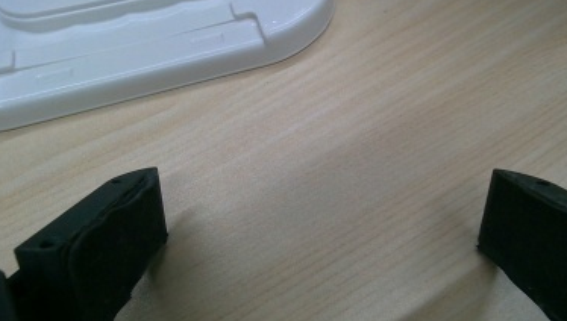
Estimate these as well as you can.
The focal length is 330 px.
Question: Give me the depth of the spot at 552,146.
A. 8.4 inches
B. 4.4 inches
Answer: B

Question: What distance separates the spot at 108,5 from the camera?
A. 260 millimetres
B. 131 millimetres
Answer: B

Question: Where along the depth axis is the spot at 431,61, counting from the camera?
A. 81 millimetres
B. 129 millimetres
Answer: B

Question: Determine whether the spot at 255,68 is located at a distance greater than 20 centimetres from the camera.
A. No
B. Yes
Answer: A

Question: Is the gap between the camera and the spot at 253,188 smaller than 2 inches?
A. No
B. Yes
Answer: A

